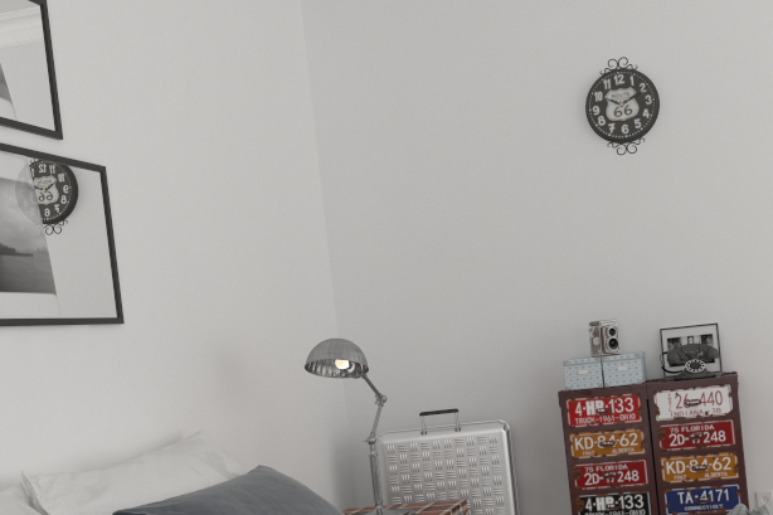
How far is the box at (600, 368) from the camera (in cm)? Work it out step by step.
Edge pixels: (564, 375), (644, 367)
Actual size ≈ 35.1 cm
Apparent size = √((644 - 564)² + (375 - 367)²) = 80 px
Focal length ≈ 1120 px
Depth = focal length × actual size / apparent size = 1120 × 35.1 / 80 = 491.4 cm
